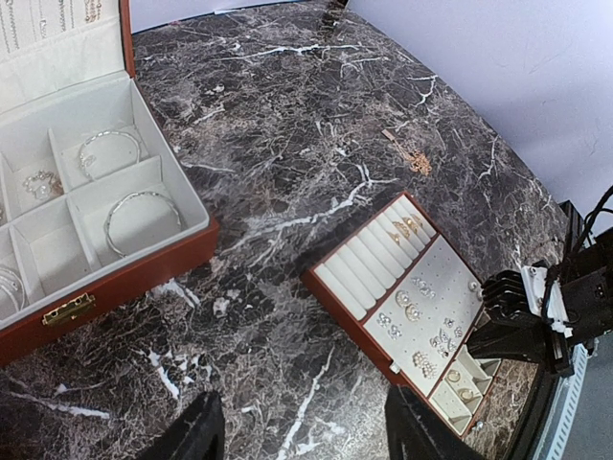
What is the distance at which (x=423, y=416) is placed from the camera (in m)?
0.069

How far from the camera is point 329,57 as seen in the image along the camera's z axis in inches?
18.51

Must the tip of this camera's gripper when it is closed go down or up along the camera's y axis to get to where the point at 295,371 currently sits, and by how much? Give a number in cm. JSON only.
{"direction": "down", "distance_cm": 5.6}

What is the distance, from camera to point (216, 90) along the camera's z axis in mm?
358

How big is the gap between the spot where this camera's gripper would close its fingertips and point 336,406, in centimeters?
17.3

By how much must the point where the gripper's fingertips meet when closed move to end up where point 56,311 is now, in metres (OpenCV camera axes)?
(-0.149, -0.005, 0.066)

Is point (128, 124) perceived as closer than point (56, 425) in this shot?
No

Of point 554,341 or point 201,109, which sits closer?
point 554,341

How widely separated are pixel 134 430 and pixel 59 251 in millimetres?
150

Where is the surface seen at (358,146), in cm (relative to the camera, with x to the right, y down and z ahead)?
(7.3, -10.3, 38.7)

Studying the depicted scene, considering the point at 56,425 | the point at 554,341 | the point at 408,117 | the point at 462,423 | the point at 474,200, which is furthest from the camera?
the point at 408,117

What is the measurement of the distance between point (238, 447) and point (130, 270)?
0.147 meters

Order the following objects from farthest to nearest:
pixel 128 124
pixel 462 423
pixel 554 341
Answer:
pixel 128 124 > pixel 462 423 > pixel 554 341

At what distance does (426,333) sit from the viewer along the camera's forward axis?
26.9 cm

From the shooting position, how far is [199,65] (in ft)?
1.217

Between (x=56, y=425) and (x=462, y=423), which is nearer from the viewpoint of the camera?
(x=56, y=425)

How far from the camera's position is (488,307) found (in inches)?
7.67

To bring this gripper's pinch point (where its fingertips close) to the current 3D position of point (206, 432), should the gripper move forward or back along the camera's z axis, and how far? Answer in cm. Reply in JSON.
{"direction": "back", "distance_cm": 2.4}

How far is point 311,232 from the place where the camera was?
0.308 metres

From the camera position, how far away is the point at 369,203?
1.144ft

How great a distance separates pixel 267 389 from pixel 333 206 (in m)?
0.186

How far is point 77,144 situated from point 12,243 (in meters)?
0.125

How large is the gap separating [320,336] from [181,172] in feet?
0.555

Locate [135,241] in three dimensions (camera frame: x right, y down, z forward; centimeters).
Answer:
(-13.2, 0.9, 24.5)

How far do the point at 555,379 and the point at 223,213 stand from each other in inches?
18.66

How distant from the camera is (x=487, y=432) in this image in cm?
26.3

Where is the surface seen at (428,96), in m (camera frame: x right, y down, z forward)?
(0.231, -0.240, 0.520)
